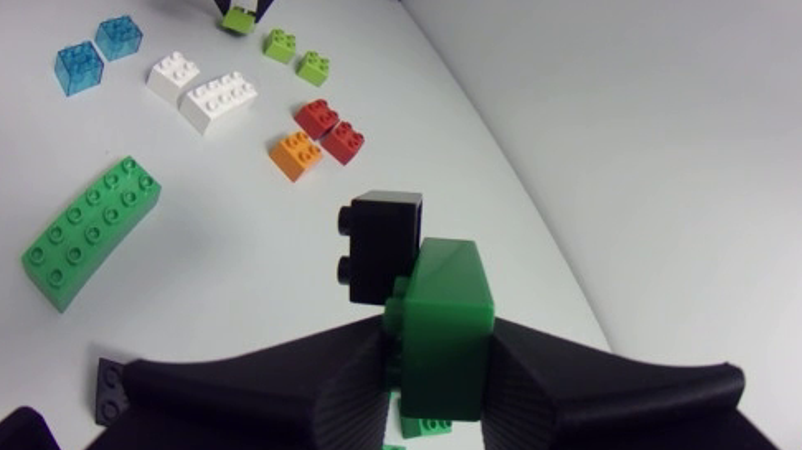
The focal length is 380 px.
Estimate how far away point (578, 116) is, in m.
0.698
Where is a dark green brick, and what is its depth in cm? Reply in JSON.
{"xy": [452, 315], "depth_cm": 7.5}
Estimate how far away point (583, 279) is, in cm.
71.6
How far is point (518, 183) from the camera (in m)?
0.740
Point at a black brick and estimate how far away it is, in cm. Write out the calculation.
Pixel: (380, 244)
Opposite edges: (350, 248), (418, 248)
Apparent size = 418 - 350 = 68 px
True size ≈ 2.0 cm
Depth = focal length · true size / apparent size = 380 · 2.0 / 68 = 11.2 cm
